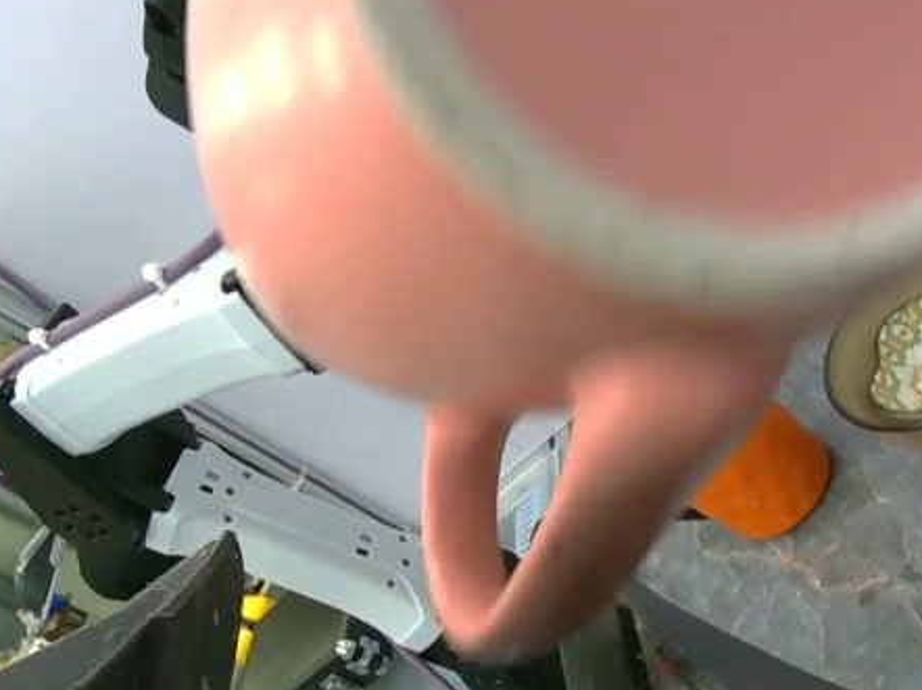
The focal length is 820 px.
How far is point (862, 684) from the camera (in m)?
0.428
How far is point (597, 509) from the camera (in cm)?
8.2
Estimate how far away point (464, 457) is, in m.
0.140
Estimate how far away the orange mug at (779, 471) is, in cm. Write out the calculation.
Real size ≈ 7.8 cm
Edges: (731, 528), (812, 433)
Size in the image = √((812 - 731)² + (528 - 433)²) = 125 px
Distance from the camera = focal length · real size / size in the image = 820 · 7.8 / 125 = 51.2 cm
